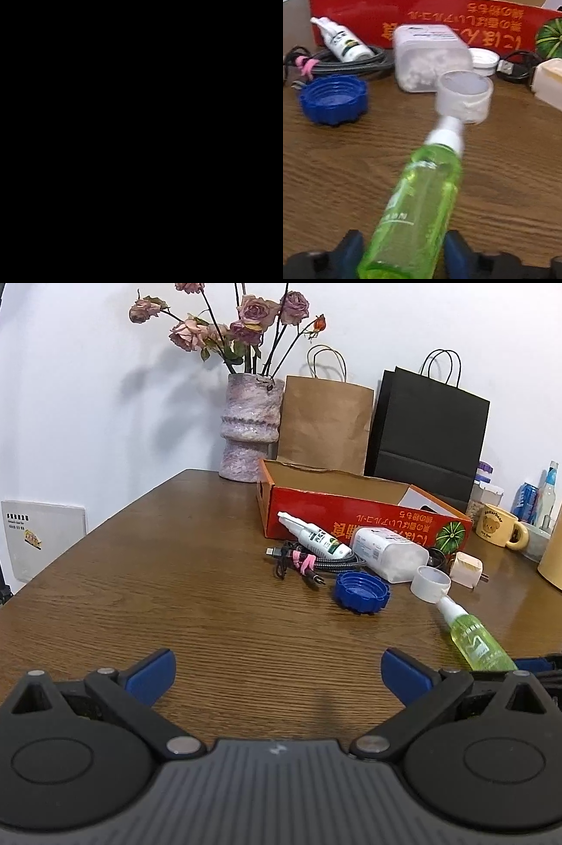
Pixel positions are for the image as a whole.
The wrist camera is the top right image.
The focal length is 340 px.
**Determine the physical width of the white cap at (466, 96).**
4.3 cm

**Estimate the real-world distance between the charger at (560, 84) and the white cap at (466, 96).**
9.6 cm

